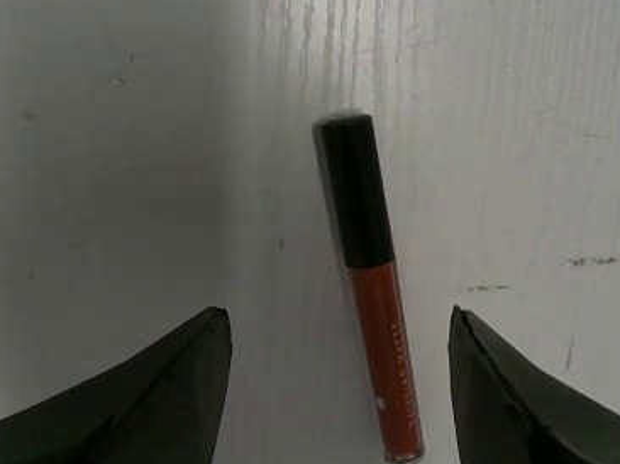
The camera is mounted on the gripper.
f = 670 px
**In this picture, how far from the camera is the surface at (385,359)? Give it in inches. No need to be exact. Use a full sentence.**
The surface at (385,359) appears at a camera distance of 7 inches.

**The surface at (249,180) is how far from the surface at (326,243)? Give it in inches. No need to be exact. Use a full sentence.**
Between the surface at (326,243) and the surface at (249,180), the distance is 1 inch.

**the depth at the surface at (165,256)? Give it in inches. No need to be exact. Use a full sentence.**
Relative to the camera, the surface at (165,256) sits at a depth of 7 inches.

